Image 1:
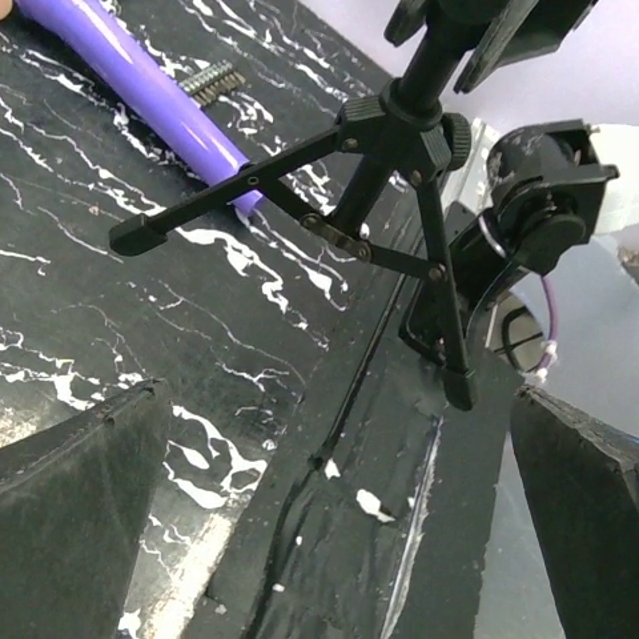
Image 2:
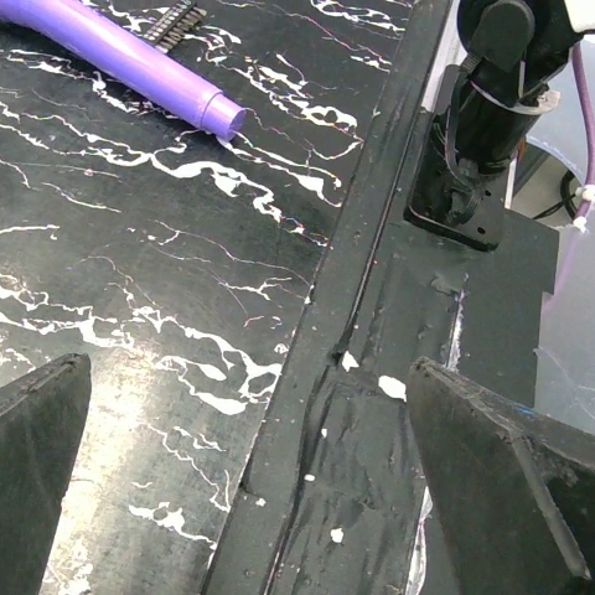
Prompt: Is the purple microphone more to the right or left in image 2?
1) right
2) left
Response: 2

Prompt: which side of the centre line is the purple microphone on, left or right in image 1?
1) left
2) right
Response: 1

